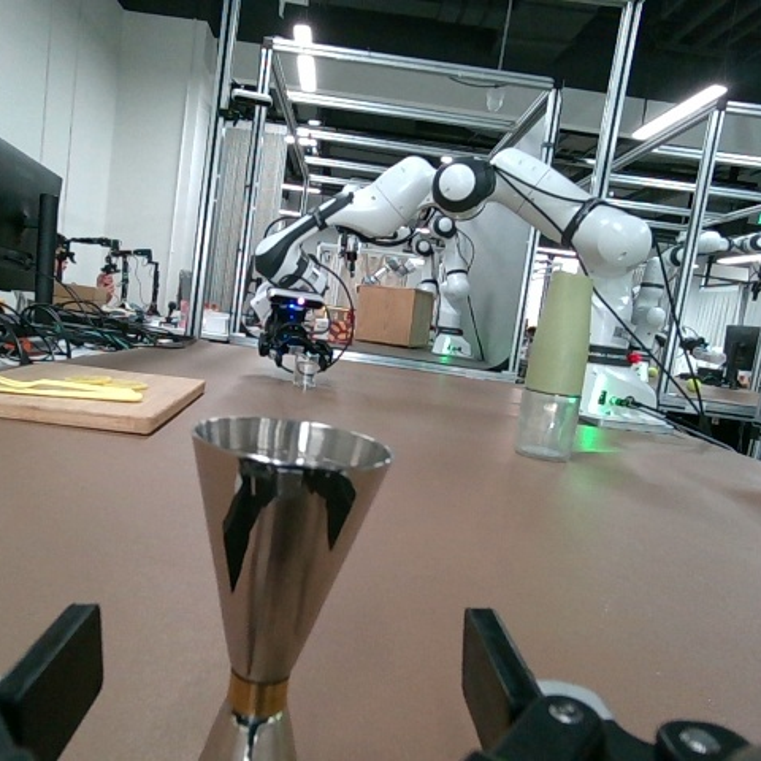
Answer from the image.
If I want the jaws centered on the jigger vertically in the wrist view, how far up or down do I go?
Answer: Up by 1.8 inches
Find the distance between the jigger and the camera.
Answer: 4.9 inches
